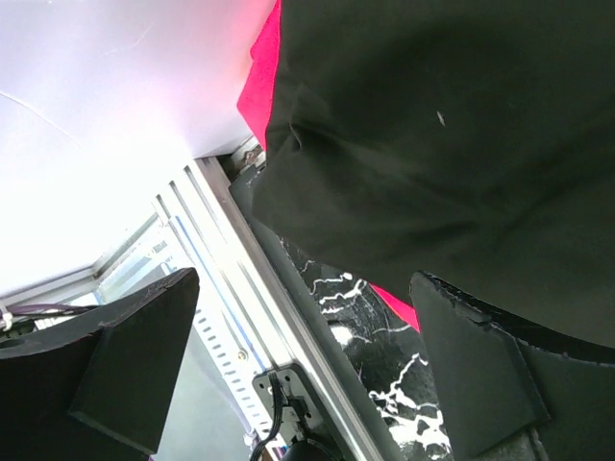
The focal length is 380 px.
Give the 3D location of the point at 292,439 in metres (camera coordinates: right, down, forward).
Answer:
(-0.016, 0.202, 0.366)

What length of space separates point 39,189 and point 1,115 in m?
0.095

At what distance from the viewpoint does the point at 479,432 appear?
0.301 feet

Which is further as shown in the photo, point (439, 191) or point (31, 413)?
point (439, 191)

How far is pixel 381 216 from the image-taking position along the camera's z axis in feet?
0.586

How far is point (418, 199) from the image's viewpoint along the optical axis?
0.162 m

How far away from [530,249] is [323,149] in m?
0.094

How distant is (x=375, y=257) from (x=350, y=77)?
0.318ft

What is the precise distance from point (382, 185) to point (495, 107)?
5.6 cm

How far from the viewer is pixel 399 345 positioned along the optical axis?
0.955ft

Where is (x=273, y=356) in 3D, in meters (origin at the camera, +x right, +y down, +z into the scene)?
(-0.035, 0.121, 0.369)

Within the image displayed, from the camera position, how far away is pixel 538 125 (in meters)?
0.117

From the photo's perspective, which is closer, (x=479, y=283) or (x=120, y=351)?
(x=120, y=351)

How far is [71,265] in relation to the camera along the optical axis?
1.551 ft

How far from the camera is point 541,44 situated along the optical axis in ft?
0.329

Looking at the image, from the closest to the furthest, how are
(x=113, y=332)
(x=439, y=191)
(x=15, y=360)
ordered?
1. (x=15, y=360)
2. (x=113, y=332)
3. (x=439, y=191)

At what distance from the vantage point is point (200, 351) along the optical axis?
0.431m

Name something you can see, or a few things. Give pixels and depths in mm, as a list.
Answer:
- pink t-shirt (264, 67): 210 mm
- folded black t-shirt (442, 144): 133 mm
- metal rail (240, 279): 364 mm
